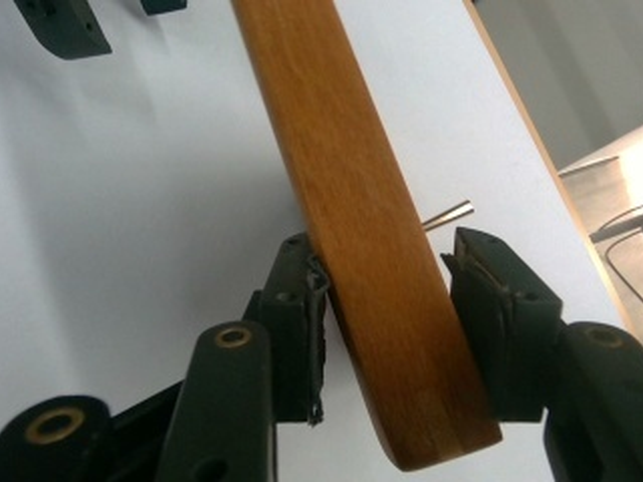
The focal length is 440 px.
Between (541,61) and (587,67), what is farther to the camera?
(541,61)

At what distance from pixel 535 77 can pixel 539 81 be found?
0.90 inches

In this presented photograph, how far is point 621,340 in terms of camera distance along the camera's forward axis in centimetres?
6.5

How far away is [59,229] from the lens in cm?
17.6

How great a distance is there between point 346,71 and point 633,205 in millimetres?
2674

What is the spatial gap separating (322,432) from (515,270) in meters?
0.146

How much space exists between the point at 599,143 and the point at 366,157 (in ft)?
5.810

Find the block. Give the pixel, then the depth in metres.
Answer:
[370,250], 0.090 metres

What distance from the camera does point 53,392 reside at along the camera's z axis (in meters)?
0.157

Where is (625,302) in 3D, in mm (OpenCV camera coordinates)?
(1328, 268, 1802)

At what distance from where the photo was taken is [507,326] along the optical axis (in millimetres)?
74

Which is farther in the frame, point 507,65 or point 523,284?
point 507,65

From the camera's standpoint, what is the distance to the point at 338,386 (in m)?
0.210

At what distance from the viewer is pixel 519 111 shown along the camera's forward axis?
46.0 cm

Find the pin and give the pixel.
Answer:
[449, 215]

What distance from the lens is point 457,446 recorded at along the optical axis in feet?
0.263

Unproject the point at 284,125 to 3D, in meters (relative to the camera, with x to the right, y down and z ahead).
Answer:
(-0.008, -0.025, 0.096)

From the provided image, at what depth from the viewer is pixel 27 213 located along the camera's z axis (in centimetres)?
17.2

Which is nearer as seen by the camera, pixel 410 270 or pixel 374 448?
pixel 410 270
